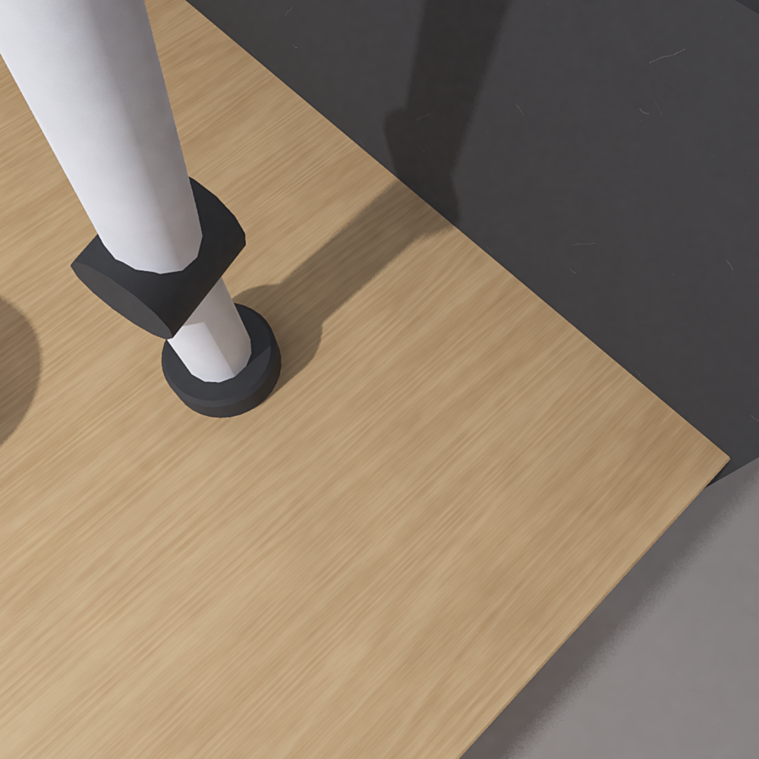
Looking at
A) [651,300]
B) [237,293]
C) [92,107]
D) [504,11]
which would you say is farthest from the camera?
[237,293]

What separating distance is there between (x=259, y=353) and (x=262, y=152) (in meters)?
0.245

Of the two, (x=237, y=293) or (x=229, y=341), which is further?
(x=237, y=293)

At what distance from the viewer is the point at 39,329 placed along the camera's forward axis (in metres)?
0.626

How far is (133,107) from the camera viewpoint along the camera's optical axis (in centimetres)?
27.7

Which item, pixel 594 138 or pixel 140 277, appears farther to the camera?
pixel 594 138

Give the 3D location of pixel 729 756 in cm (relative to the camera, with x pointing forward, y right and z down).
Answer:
(108.9, 55.7, 59.9)

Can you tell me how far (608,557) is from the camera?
1.757 ft

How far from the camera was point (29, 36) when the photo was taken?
0.760 feet

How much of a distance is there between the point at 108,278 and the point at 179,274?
40 millimetres

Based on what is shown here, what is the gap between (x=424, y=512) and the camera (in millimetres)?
553

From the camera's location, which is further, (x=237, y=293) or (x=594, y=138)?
(x=237, y=293)

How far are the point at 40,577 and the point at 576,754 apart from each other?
3.012ft

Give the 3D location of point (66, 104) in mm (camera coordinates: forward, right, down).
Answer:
(264, -120, -106)

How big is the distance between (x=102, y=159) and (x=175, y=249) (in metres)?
0.092

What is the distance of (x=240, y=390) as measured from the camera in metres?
0.560

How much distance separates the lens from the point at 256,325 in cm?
58.3

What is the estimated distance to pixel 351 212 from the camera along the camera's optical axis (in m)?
0.667

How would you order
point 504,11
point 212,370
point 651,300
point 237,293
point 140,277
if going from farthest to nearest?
point 237,293
point 212,370
point 651,300
point 504,11
point 140,277

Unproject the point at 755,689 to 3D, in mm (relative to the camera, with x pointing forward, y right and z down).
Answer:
(1124, 617, 509)

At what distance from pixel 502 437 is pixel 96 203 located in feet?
1.205

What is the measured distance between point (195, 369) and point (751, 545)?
3.571 ft

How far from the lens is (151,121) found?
29.3 cm
